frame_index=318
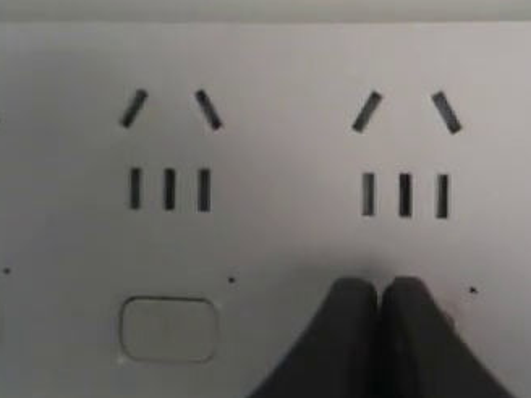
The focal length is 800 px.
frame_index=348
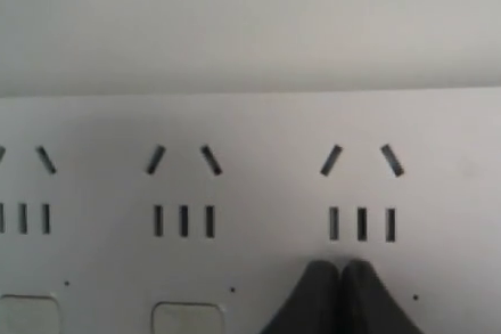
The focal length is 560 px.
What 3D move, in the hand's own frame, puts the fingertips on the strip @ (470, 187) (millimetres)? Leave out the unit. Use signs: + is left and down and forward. -27, -31, 5
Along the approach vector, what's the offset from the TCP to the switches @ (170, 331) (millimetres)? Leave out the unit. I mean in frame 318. 23
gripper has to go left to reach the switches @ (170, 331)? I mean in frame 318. Yes.
